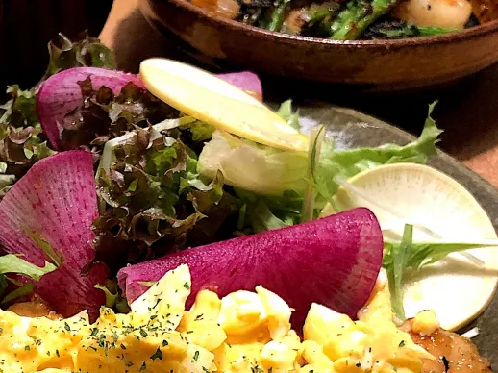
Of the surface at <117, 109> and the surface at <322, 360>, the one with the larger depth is the surface at <117, 109>.
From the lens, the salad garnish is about 38.4cm away.
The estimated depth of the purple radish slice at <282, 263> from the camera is 37.3cm.
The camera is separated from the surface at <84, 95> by 41.3cm.
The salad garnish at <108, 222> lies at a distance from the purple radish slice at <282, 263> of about 5.5cm.
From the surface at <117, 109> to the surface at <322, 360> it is 11.9cm.
